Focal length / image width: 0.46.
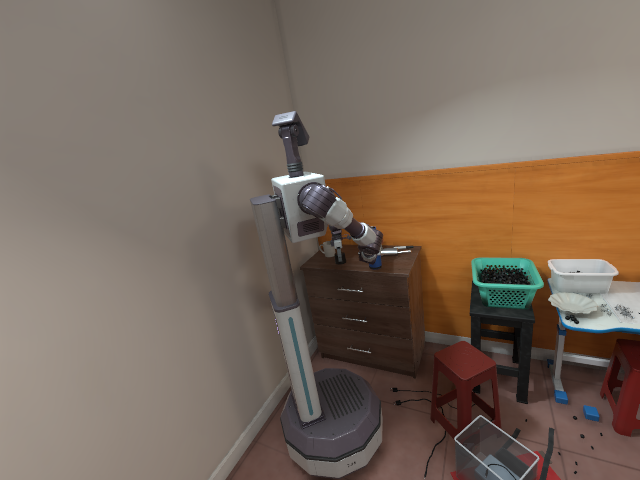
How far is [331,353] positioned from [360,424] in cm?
76.1

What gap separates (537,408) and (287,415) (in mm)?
1362

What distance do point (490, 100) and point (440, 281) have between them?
1128mm

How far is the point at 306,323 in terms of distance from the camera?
2320mm

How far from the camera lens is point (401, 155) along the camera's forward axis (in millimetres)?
1914

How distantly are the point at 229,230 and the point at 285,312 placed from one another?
0.569 meters

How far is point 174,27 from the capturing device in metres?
1.310

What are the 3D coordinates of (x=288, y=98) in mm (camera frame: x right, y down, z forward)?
(-214, -959, 2071)

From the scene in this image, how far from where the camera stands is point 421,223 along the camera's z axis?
200.2 centimetres

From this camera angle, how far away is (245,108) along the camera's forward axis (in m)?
1.702

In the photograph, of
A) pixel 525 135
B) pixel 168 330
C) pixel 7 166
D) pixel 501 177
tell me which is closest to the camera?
pixel 7 166

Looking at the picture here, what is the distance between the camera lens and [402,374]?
2.046 meters

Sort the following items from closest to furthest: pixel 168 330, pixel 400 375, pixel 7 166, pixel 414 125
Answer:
pixel 7 166 → pixel 168 330 → pixel 414 125 → pixel 400 375

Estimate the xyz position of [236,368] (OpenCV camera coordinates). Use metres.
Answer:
(-0.455, 0.701, 1.666)

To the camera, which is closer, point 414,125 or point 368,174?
point 414,125

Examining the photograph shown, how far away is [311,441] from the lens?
1450mm

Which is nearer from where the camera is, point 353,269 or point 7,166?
point 7,166

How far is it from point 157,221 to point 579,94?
6.580 feet

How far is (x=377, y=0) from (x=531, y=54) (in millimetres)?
844

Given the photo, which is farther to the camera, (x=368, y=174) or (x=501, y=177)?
(x=368, y=174)

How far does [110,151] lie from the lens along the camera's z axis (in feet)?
3.584

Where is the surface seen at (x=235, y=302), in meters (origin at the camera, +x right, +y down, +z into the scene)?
(-0.457, 0.338, 1.653)

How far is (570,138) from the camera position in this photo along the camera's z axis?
4.997 feet
